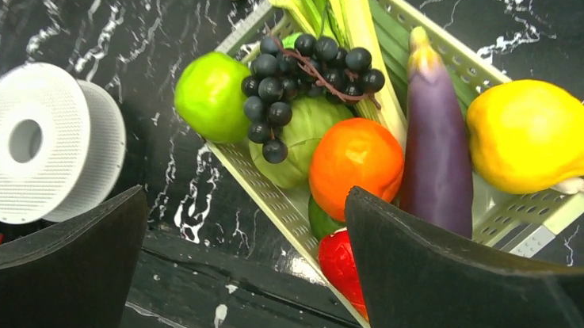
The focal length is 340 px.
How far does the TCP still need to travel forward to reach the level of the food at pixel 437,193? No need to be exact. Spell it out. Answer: Two inches
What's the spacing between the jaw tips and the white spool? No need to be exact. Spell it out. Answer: Fourteen inches
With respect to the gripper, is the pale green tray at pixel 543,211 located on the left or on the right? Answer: Right
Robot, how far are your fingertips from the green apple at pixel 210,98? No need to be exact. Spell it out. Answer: Six inches
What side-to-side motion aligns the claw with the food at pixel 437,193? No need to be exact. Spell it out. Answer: Five inches to the right
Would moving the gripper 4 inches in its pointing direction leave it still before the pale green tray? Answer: No
